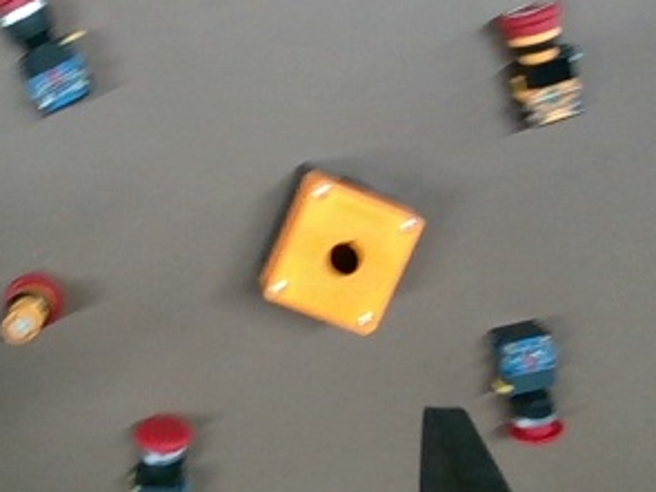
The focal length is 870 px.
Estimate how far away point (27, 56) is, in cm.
52.8
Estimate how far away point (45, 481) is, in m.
0.601
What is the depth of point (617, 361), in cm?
61.4
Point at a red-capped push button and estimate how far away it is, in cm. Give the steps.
Location: (161, 475)
Edges: (132, 477), (188, 479)
Apparent size = sqrt((188 - 132)^2 + (479 - 477)^2) = 56 px
Physical size ≈ 3.8 cm
Distance = focal length * physical size / apparent size = 870 * 3.8 / 56 = 59.0 cm
